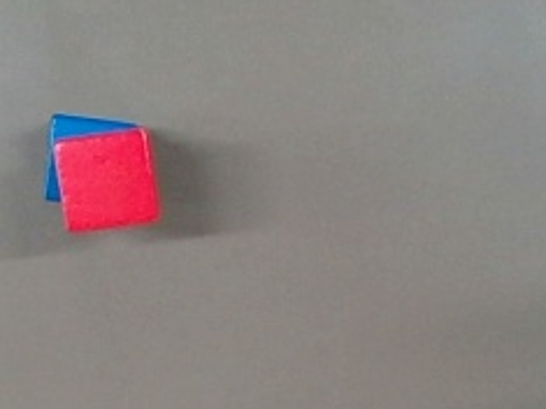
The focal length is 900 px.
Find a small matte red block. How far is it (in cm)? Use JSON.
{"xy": [105, 170], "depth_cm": 46.7}
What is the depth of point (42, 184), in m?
0.569
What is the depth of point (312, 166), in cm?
56.7
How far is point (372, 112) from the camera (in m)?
0.559
